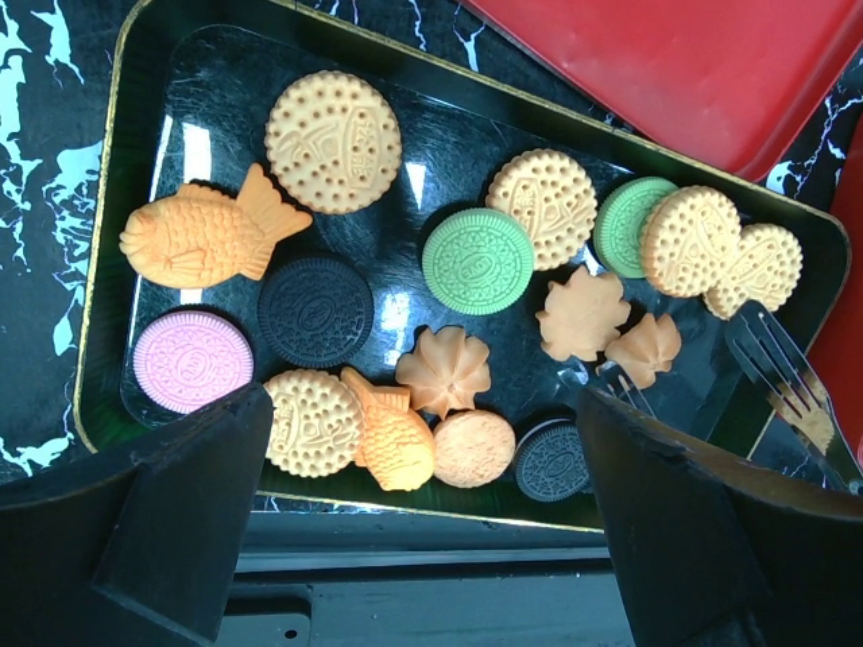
Prompt: Still short of the tray at (202, 66) after the jaws advance 20cm straight ahead?
A) Yes B) No
Response: B)

Prompt: Robot, is the orange flower-shaped cookie at (645, 351) under 20cm from your finger tips?
A) No B) Yes
Response: B)

Prompt: what's the forward distance to the tan shell-shaped cookie at (583, 316) from the fingertips along the gripper's pointing direction
A) 14cm B) 7cm
Response: B)

Prompt: How far should you strafe to line up with the tan shell-shaped cookie at (583, 316)?
A) left: 7cm B) right: 7cm
Response: B)

Prompt: lateral offset of the tray at (202, 66) from the end effector's fingertips.
A) left: 8cm B) right: 8cm
Response: A)

